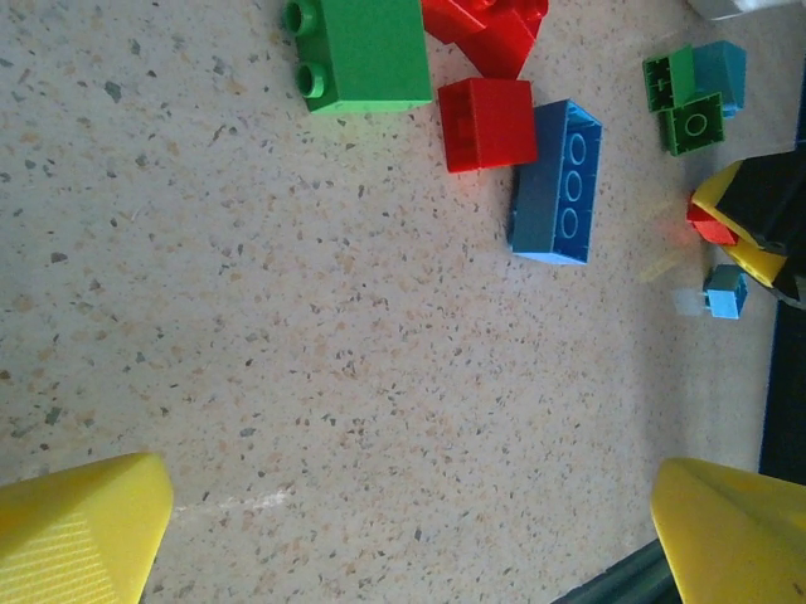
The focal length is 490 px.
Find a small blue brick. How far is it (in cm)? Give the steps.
Pixel: (726, 286)
Edge pixels: (726, 266), (726, 317)
Size in pixels = 317 − 266 = 51 px
Actual size ≈ 4.3 cm
Depth = focal length × actual size / size in pixels = 490 × 4.3 / 51 = 41.3 cm
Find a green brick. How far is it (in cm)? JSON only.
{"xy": [359, 49], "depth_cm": 13.7}
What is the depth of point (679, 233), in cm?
35.6
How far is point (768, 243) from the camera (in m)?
0.30
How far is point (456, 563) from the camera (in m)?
0.21
